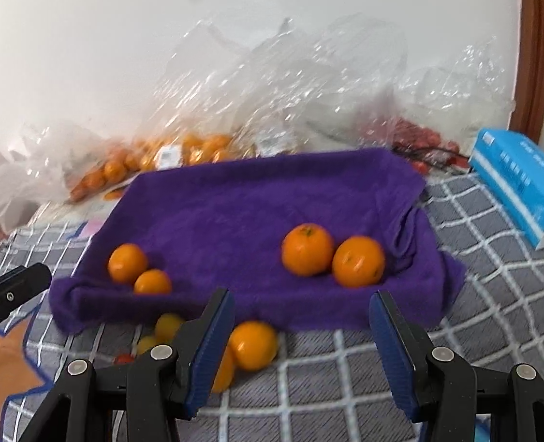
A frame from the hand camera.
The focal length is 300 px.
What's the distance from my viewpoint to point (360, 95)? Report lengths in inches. Around 12.4 inches
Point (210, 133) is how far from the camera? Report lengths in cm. Around 42.8 centimeters
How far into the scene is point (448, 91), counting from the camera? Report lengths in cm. Around 35.4 centimeters
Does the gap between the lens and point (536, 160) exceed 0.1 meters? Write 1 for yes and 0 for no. 1
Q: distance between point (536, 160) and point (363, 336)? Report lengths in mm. Around 268 millimeters
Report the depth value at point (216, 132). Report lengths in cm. Around 42.9 centimeters
